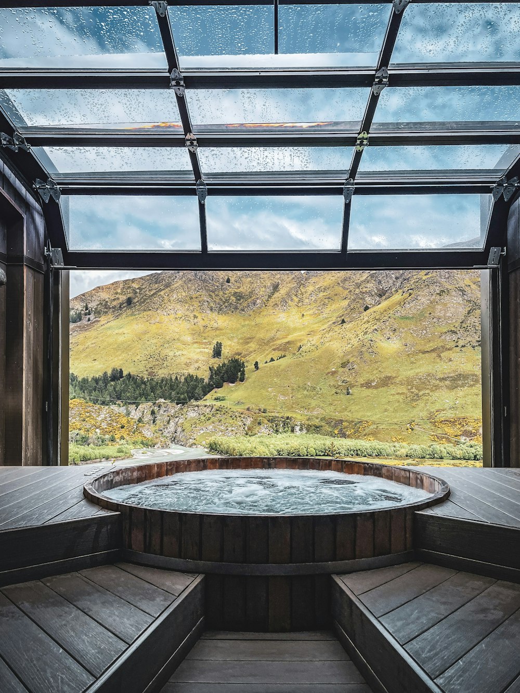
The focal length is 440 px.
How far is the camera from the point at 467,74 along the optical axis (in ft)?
8.95

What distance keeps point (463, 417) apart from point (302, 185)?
9.40m

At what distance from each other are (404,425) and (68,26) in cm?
1081

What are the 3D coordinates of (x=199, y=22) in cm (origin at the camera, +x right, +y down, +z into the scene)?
(-35, -186, 253)

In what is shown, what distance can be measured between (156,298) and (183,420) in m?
4.63

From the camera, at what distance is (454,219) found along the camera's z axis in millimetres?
3982

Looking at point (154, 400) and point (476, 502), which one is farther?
point (154, 400)

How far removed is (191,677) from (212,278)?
46.2ft

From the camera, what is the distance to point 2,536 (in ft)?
5.42

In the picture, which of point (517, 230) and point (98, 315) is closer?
point (517, 230)

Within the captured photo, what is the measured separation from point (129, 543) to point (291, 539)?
0.70 meters

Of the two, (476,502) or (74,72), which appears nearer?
(476,502)

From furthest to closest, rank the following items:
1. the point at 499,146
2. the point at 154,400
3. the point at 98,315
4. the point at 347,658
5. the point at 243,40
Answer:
the point at 98,315 → the point at 154,400 → the point at 499,146 → the point at 243,40 → the point at 347,658

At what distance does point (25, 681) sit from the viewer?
3.48 ft

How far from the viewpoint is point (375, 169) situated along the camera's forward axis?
3.63m

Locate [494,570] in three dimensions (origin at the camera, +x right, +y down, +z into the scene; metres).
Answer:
(0.90, 0.86, 1.69)

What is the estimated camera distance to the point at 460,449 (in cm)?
847

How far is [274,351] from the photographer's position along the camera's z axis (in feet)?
44.5

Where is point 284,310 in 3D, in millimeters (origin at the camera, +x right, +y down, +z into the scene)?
(806, -1171, 14336)

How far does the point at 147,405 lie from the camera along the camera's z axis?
37.2 ft

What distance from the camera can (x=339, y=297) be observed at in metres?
14.5

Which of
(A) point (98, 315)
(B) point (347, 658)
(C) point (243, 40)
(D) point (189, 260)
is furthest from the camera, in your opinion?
(A) point (98, 315)

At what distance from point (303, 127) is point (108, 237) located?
203 centimetres
